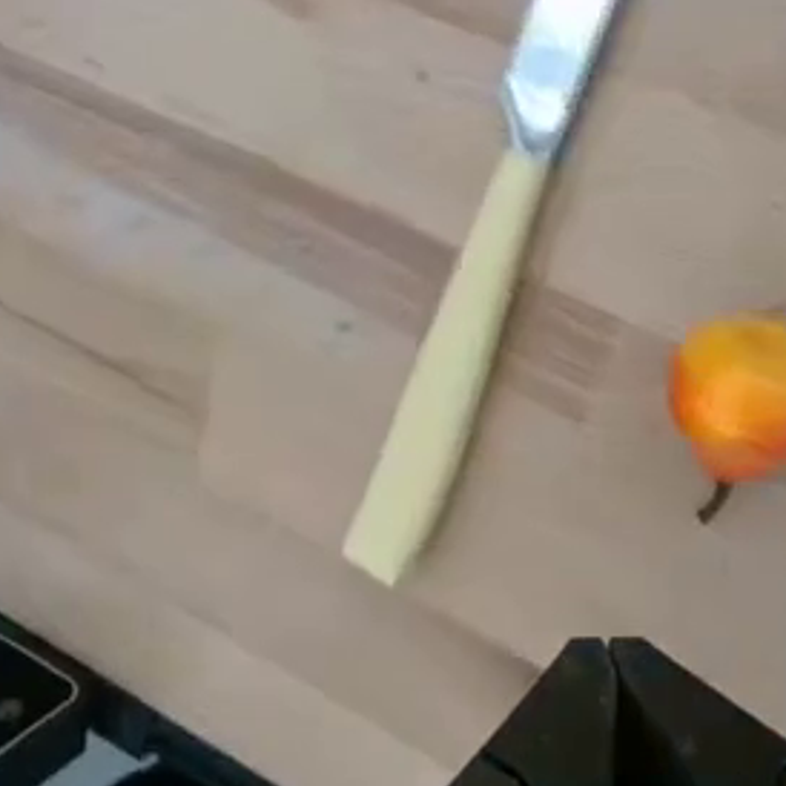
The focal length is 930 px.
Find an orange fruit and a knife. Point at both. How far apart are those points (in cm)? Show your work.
Orange fruit: at (747, 385), depth: about 18.0 cm
Knife: at (408, 486), depth: about 23.7 cm
Gap across the image: about 7.5 cm
Depth gap = 23.7 - 18.0 = 5.7 cm
Straight-line distance = sqrt(gap across the image^2 + depth gap^2) = sqrt(7.5^2 + 5.7^2) = 9.4 cm
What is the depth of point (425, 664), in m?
0.271
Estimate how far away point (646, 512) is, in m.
0.228
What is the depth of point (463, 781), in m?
0.069
